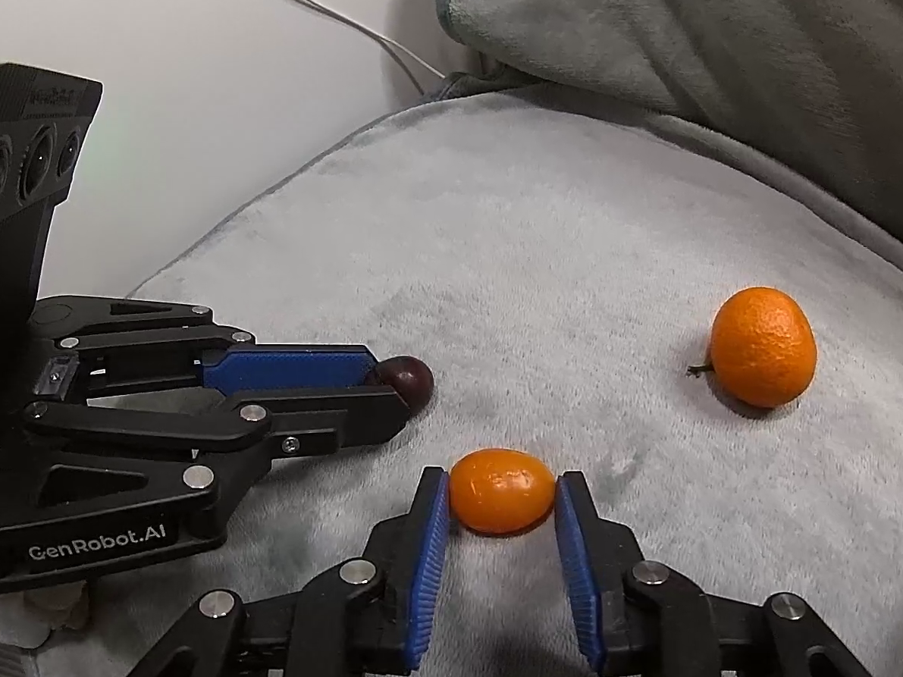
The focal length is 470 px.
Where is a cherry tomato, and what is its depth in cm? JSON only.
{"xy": [500, 487], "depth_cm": 11.7}
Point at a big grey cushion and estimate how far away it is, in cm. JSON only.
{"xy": [550, 244], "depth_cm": 19.3}
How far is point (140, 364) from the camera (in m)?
0.117
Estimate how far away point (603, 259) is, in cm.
18.3
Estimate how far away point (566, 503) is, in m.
0.106
